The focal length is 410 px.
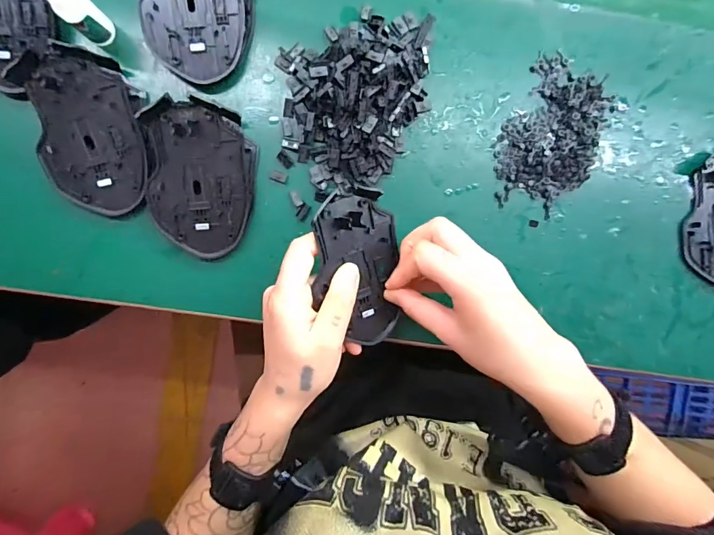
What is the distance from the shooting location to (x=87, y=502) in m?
1.251

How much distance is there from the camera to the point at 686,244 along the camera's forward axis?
14.36 inches

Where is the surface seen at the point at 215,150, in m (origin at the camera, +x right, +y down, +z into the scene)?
(-0.105, -0.087, 0.309)

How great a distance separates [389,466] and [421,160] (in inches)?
9.74

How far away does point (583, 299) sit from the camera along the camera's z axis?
1.214 ft

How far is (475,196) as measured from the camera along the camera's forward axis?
350 mm

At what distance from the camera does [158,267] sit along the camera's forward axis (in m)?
0.336

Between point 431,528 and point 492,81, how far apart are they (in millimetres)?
336

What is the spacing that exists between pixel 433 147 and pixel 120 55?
0.261m

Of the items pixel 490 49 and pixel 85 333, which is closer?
pixel 490 49

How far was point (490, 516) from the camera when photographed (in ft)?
0.902

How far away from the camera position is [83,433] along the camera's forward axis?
121.9cm

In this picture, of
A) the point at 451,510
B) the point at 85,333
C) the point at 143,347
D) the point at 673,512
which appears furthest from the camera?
the point at 143,347

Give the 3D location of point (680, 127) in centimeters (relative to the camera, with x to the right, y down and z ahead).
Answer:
(27.9, -12.1, 35.7)

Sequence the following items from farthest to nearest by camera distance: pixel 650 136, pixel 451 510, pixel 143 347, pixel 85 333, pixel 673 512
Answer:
pixel 143 347 → pixel 85 333 → pixel 650 136 → pixel 673 512 → pixel 451 510

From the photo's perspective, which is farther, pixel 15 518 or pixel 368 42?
pixel 15 518

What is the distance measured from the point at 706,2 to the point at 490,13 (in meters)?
0.197

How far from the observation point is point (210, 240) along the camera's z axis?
32.9 centimetres

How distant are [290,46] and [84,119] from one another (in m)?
0.164

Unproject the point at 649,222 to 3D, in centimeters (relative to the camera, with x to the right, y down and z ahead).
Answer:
(25.6, -3.9, 36.2)

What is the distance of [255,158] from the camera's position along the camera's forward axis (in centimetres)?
33.3

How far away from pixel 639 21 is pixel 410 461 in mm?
411

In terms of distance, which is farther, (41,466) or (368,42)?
(41,466)
